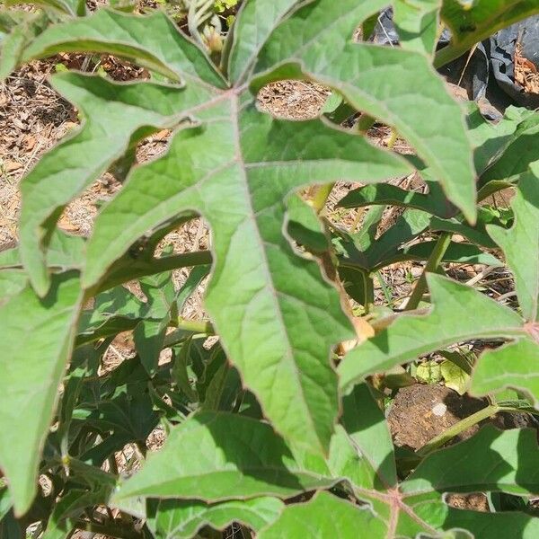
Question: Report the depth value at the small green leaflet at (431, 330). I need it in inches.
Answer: It's about 17.8 in away.

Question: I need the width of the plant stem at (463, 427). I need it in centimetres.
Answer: Somewhere near 0.6 cm.

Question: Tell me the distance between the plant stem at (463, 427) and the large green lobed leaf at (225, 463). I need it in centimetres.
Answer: Looks like 18.1 cm.

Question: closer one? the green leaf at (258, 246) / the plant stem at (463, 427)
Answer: Going with the green leaf.

